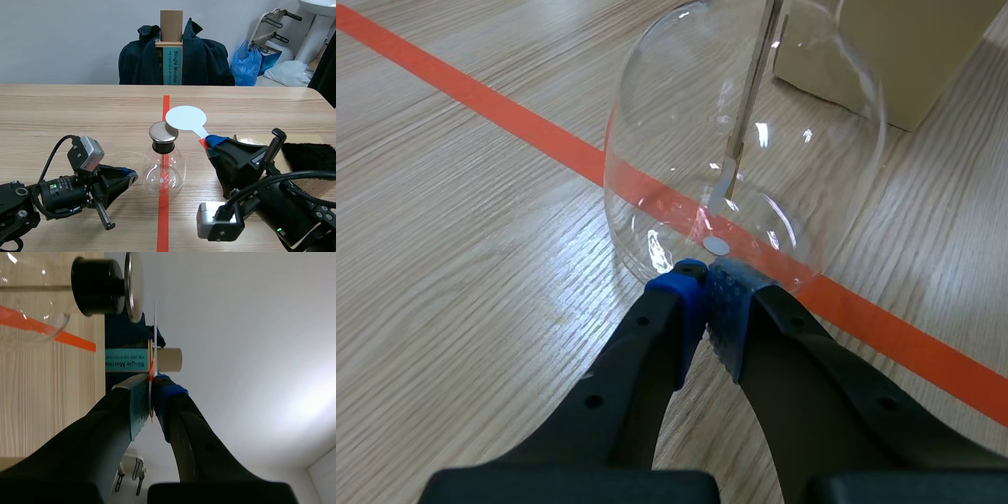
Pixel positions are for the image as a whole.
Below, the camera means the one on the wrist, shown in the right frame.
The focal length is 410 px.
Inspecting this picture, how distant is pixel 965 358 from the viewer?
163 mm

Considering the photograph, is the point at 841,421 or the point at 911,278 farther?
the point at 911,278

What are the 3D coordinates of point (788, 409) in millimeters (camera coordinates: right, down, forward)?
(24, 31, 86)

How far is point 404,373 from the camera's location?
0.143m

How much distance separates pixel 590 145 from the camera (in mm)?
214

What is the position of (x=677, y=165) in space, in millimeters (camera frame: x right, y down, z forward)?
(1, -47, 205)

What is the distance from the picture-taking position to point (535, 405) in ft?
0.460

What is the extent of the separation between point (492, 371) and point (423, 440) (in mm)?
29

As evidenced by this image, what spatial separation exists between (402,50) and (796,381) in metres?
0.301

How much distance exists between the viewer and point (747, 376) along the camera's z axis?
4.20 inches

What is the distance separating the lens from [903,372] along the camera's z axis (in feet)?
0.518

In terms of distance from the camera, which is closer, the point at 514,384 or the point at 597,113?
the point at 514,384

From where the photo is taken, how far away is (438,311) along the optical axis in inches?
6.17

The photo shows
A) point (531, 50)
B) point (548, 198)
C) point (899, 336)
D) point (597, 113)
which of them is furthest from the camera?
point (531, 50)

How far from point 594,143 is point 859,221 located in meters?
0.140

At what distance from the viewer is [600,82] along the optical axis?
0.247 meters

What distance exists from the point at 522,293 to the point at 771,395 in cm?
11.0
